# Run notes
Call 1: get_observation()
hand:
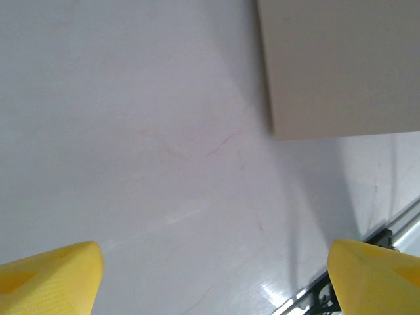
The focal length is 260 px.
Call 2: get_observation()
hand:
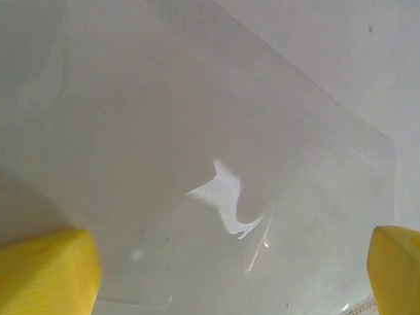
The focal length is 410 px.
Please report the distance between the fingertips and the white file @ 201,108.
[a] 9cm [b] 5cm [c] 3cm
[c]

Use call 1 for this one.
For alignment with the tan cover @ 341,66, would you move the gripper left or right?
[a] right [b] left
[a]

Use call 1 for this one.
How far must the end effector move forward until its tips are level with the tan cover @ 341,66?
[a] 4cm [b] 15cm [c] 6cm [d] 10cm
[b]

